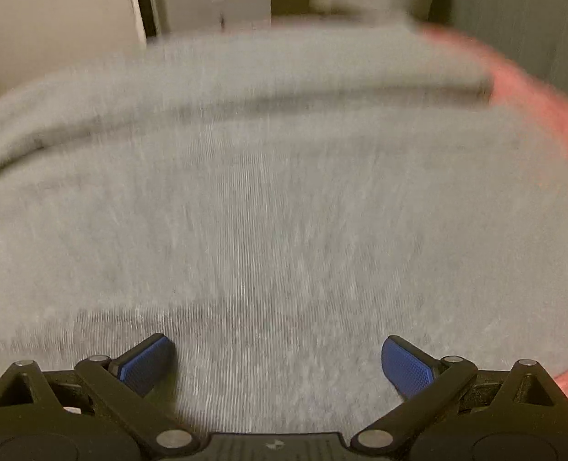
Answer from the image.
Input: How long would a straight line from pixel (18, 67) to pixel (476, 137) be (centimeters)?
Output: About 222.1 cm.
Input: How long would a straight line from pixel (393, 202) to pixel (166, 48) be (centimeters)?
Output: About 38.3 cm.
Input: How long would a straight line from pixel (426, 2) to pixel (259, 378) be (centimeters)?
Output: About 152.1 cm.
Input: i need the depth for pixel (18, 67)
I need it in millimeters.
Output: About 1363 mm.
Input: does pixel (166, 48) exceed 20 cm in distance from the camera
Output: Yes.
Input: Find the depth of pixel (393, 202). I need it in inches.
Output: About 7.3 in.
